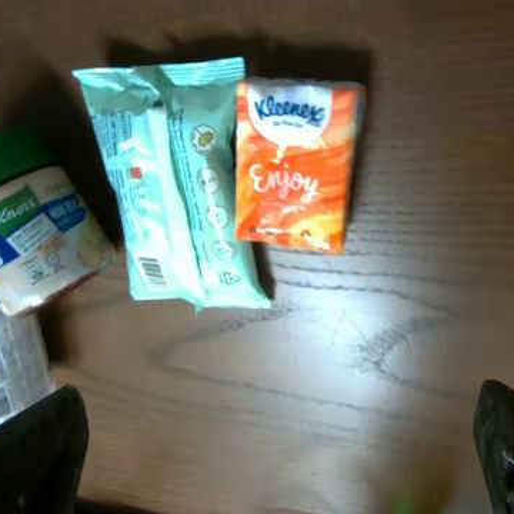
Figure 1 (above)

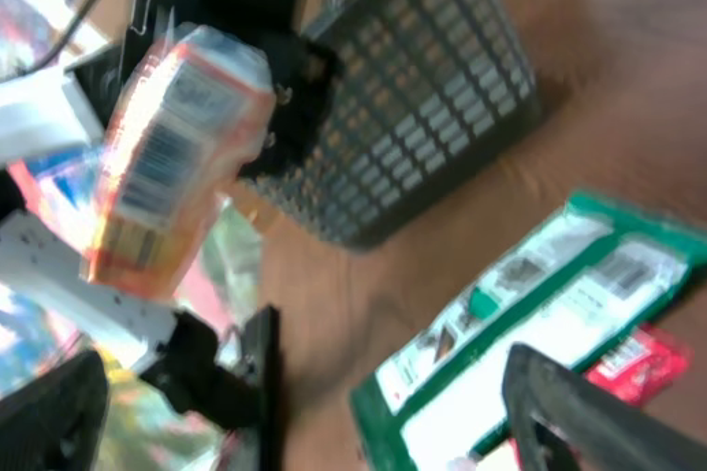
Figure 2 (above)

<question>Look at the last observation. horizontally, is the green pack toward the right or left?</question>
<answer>right</answer>
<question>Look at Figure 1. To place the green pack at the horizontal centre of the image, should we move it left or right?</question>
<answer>right</answer>
